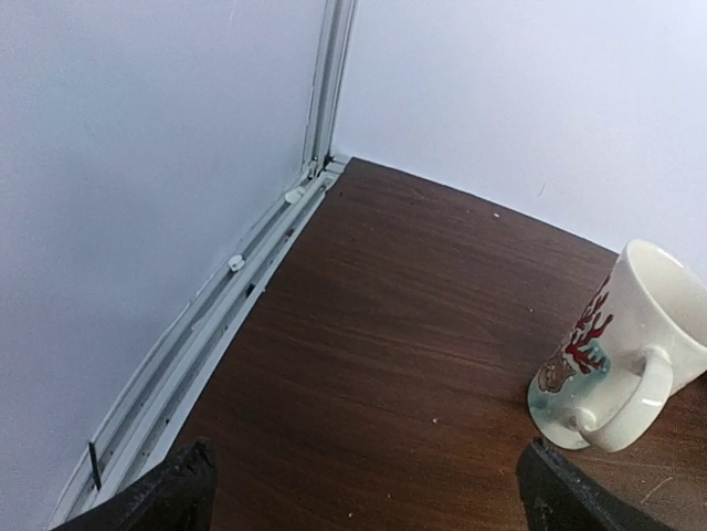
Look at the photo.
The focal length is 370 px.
Q1. In this photo, does the point at x=607, y=285 lie less than 38 cm from the point the shot was taken from?
A: Yes
B: No
A1. A

Q2. What is the direct line distance between the point at x=234, y=308 and the point at x=607, y=285?
A: 18.2 cm
B: 26.5 cm
A2. B

Q3. Can you tell me which is farther away, the point at x=340, y=121 or the point at x=524, y=415?
A: the point at x=524, y=415
B: the point at x=340, y=121
A3. B

Q4. Judge whether the point at x=631, y=299 lies more than 6.8 cm away from the camera.
A: No
B: Yes
A4. B

Q5. Estimate the camera's range to the point at x=234, y=308.
A: 86.0 cm
B: 41.0 cm
C: 59.4 cm
D: 28.3 cm
A5. D

Q6. Depth to the point at x=418, y=335, please.
A: 16.1 cm
B: 28.6 cm
C: 9.1 cm
A6. B

Q7. What's the range from the camera to the point at x=378, y=39?
A: 18.7 cm
B: 39.3 cm
C: 82.6 cm
A7. B

Q8. how far is it the point at x=340, y=121 to the point at x=378, y=39
A: 12.4 cm
B: 7.2 cm
A8. A

